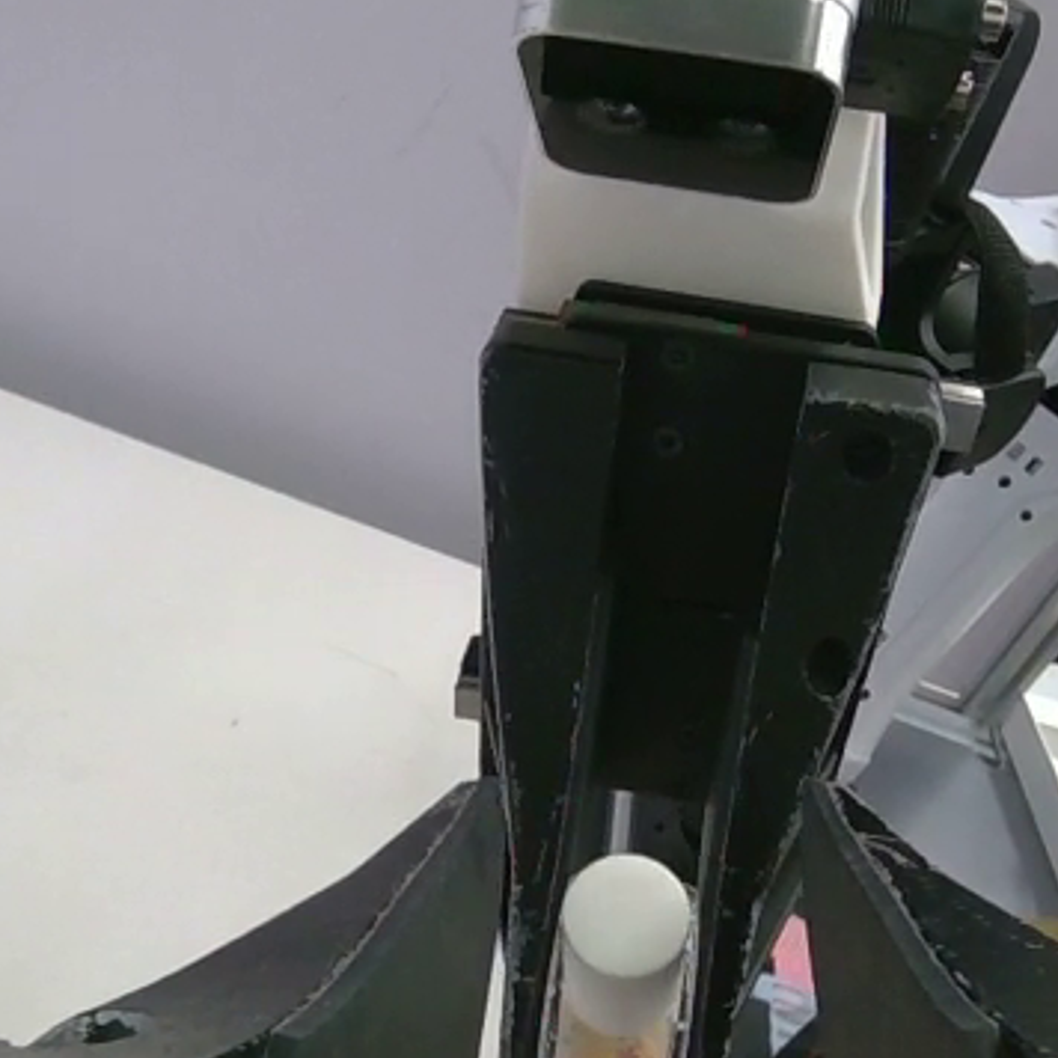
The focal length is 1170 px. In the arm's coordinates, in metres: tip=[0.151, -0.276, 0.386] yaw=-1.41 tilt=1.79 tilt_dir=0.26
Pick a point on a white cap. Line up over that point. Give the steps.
White cap: at (625, 907)
Spot straight below the gripper: (531, 1008)
Gap right in the picture ≈ 0.000 m
Gap up in the picture ≈ -0.013 m (measured parallel to the ground, though from here the point appears above the landing spot)
Picture right, in the arm's axes = (cos(yaw), sin(yaw)) = (cos(-1.41), sin(-1.41)) = (0.160, -0.987)
Picture up, in the arm's axes = (-sin(yaw), cos(yaw)) = (0.987, 0.160)
Move = gap right × picture right + gap up × picture up = 0.000 × (0.160, -0.987) + (-0.013) × (0.987, 0.160) = (-0.013, -0.002) m
Target = tip + move = (0.151, -0.276) + (-0.013, -0.002) = (0.138, -0.278) m
Length of the move = √((-0.013)² + (-0.002)²) = 0.013 m
Lined up before the move (within 0.02 m)? 0.013 < 0.02, so yes
